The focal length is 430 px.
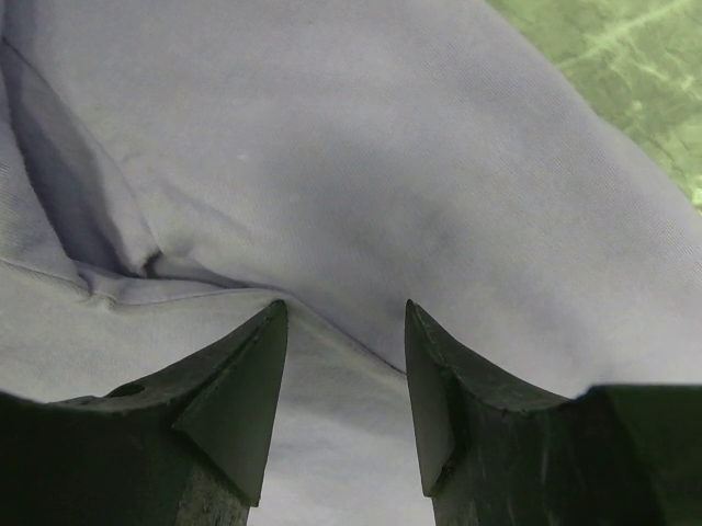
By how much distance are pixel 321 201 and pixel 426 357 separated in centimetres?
6.3

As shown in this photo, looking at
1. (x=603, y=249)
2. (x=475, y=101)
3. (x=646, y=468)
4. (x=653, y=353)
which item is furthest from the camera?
(x=653, y=353)

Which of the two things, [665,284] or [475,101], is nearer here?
[475,101]

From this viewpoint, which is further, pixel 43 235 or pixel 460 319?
pixel 460 319

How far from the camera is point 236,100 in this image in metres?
0.125

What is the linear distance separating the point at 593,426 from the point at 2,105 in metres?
0.144

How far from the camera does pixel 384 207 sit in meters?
0.141

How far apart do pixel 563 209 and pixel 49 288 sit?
0.533ft

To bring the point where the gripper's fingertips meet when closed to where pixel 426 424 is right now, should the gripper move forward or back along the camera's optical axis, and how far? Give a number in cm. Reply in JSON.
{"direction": "back", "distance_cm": 4.9}

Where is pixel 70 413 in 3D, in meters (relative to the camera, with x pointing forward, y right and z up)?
(0.042, -0.028, -0.015)

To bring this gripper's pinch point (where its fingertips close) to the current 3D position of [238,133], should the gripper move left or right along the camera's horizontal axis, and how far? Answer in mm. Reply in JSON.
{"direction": "left", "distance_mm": 31}

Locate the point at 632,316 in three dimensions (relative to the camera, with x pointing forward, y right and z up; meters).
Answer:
(0.167, 0.107, -0.022)

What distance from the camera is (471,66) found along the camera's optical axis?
12.6 centimetres

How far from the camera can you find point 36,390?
0.483 feet

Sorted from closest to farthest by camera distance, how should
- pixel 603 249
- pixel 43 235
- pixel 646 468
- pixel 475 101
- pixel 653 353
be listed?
pixel 646 468
pixel 43 235
pixel 475 101
pixel 603 249
pixel 653 353

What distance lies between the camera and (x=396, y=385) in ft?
0.542

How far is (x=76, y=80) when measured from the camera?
0.388ft

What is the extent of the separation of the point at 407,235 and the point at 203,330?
77mm

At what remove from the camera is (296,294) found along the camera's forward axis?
0.146 metres

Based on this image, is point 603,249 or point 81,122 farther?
point 603,249

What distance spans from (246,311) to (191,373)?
6.0cm

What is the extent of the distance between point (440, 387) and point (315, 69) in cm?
9.3

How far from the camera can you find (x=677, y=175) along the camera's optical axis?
152 millimetres

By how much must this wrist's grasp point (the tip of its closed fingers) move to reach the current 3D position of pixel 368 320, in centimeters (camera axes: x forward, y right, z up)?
(0.5, 0.8, -0.3)

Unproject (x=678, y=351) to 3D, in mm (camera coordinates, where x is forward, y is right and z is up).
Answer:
(176, 131, -37)

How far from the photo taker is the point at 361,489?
0.183 m

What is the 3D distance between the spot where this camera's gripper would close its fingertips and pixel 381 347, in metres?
0.021
